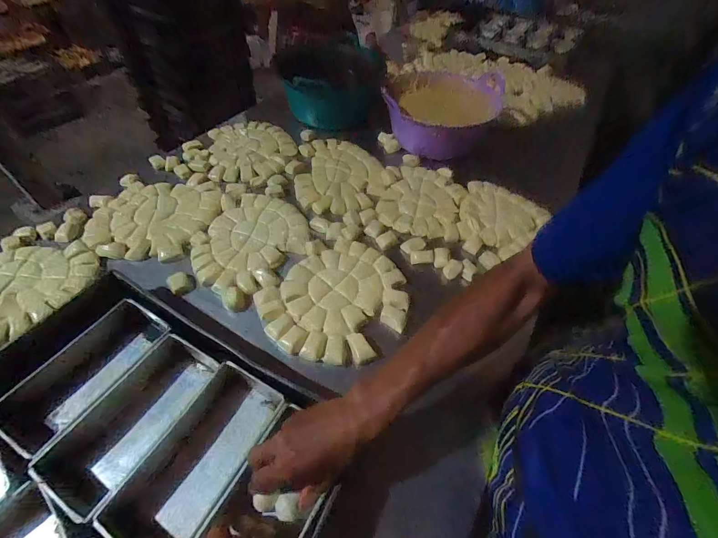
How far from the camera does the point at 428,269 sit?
0.629m

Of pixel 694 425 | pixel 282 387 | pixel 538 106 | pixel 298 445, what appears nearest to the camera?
pixel 694 425

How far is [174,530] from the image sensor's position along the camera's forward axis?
37.1cm

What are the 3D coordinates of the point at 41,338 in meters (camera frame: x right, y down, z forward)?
(-0.420, 0.092, 0.444)

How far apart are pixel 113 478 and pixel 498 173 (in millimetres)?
1086

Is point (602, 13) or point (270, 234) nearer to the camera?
point (270, 234)

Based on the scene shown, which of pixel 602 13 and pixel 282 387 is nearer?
pixel 282 387

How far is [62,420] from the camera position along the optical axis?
1.418 feet

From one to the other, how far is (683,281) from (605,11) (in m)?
1.508

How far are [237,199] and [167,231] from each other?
0.475 feet

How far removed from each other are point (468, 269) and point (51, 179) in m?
1.575

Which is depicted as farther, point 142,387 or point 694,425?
point 142,387

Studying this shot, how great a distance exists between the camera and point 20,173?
1222mm

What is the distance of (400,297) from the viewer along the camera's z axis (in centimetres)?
57.1

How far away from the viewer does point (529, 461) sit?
1.138 ft

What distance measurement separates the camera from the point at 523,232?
2.239ft

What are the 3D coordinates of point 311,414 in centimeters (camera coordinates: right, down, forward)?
(-5.0, 15.4, 35.5)

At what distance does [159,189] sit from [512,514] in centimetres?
78.8

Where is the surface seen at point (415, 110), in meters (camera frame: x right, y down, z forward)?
(0.164, -0.463, 0.981)

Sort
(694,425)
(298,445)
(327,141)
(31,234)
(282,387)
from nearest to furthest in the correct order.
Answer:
(694,425), (298,445), (282,387), (31,234), (327,141)

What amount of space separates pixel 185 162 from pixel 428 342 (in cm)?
70.1

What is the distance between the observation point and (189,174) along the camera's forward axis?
2.391 ft

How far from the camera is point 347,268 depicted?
60.8 centimetres
